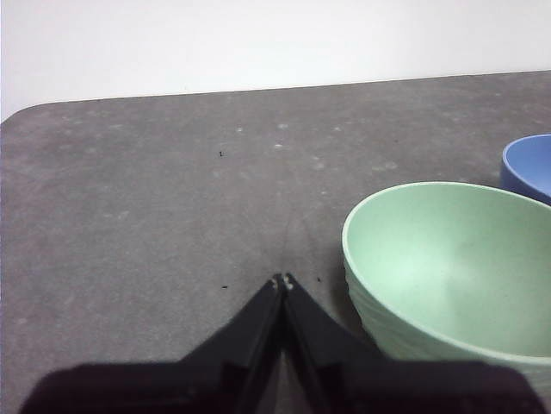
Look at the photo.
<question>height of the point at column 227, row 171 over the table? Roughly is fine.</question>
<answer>0 millimeters</answer>
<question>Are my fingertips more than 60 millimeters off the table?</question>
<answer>yes</answer>
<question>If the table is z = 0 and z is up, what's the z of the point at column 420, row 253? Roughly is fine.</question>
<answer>28 millimeters</answer>
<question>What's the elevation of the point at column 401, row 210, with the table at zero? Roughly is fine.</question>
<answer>62 millimeters</answer>
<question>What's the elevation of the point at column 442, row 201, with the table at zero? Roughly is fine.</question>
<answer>65 millimeters</answer>
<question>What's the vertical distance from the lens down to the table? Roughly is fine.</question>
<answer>219 millimeters</answer>
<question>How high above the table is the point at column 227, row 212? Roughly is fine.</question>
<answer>0 millimeters</answer>
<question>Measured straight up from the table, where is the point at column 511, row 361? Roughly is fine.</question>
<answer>78 millimeters</answer>
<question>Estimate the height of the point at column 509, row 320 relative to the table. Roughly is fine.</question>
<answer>16 millimeters</answer>
